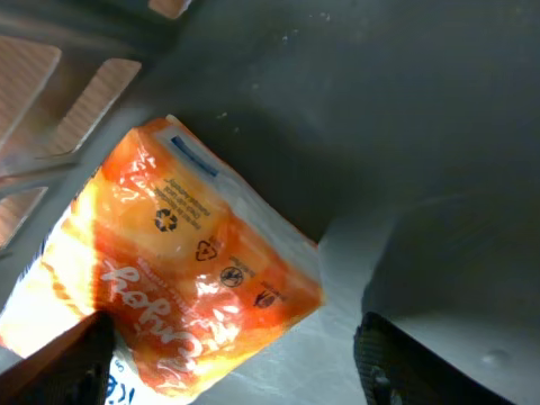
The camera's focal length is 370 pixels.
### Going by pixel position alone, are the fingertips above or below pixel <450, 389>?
above

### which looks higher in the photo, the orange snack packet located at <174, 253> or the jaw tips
the orange snack packet located at <174, 253>

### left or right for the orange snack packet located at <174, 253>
left

